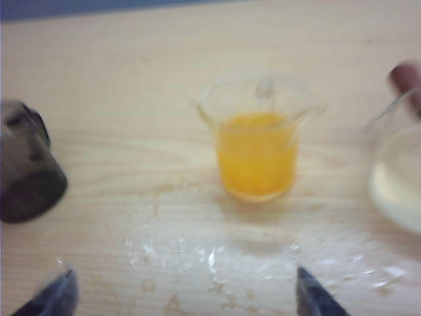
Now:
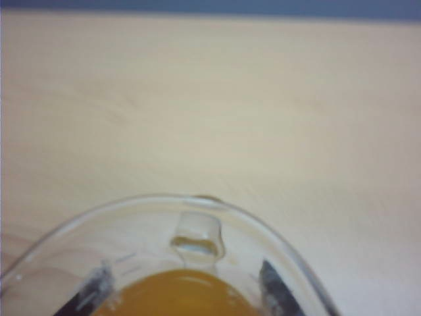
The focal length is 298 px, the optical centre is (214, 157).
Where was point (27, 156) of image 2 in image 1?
[79, 96]
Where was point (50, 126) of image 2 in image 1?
[91, 78]
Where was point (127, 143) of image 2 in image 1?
[145, 81]
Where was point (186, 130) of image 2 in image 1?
[186, 69]
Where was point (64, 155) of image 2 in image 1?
[104, 92]
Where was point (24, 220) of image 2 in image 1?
[87, 126]
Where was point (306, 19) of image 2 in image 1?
out of view
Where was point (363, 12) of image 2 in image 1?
out of view
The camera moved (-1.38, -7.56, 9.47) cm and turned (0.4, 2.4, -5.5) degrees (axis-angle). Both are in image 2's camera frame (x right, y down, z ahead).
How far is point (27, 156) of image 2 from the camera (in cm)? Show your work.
In image 1: (79, 96)
Lens distortion: small
Without the rotation = (79, 96) rotated by (-0.4, -2.4, 5.5) degrees = (70, 83)
Shift in y = 83 - 156 = -73 px
Pixels from centre = 83 - 157 = -74 px
Depth = (focal length * move down - pixels from centre * move ahead) / shift = (298 * (-7.56) - (-74) * 9.47) / (-73) = (-2252.88 - (-700.78)) / (-73) = -1552.1 / (-73) = 21.3 cm
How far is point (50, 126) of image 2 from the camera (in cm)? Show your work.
In image 1: (91, 78)
Lens distortion: small
Without the rotation = (91, 78) rotated by (-0.4, -2.4, 5.5) degrees = (85, 67)
Shift in y = 67 - 126 = -59 px
Pixels from centre = 67 - 157 = -90 px
Depth = (focal length * move down - pixels from centre * move ahead) / shift = (298 * (-7.56) - (-90) * 9.47) / (-59) = (-2252.88 - (-852.3)) / (-59) = -1400.58 / (-59) = 23.7 cm
